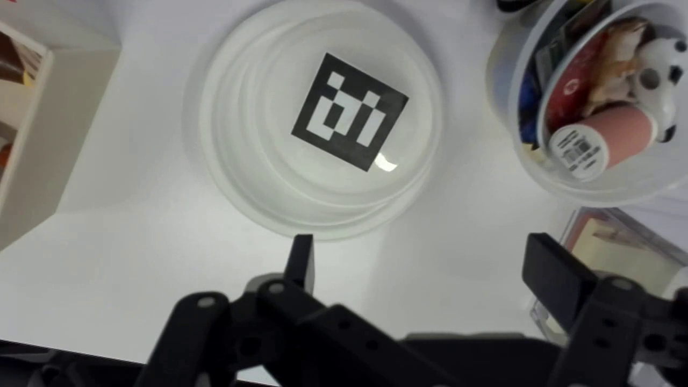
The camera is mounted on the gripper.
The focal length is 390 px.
Estimate the width of the square black-and-white marker located at x=352, y=109: is it below 3 centimeters? Answer yes or no.
no
Going by the picture alone, is the round white plastic dish located at x=271, y=200 up or down from the square black-and-white marker located at x=352, y=109? One word.
down
Taking the square black-and-white marker located at x=352, y=109 as the reference point, is the pink barcoded cylinder located at x=595, y=143 to the right or to the left in the picture?
right
